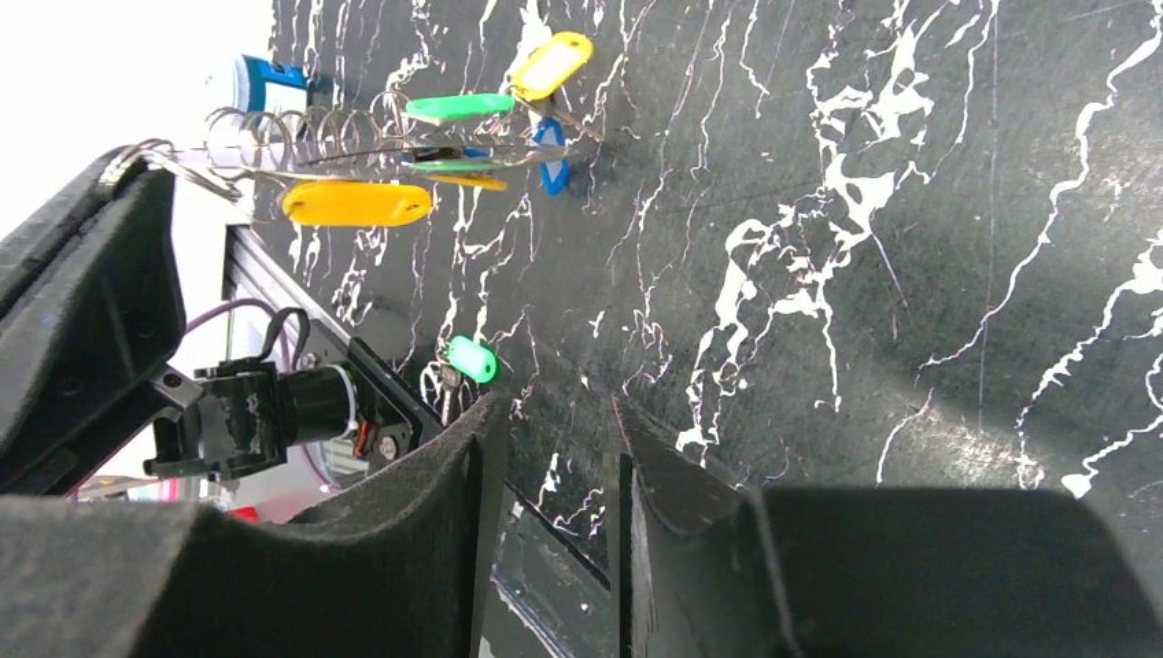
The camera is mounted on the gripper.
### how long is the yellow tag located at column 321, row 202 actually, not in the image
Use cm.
5.1

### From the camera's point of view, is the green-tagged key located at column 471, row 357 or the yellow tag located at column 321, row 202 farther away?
green-tagged key

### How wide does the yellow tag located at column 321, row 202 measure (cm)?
1.5

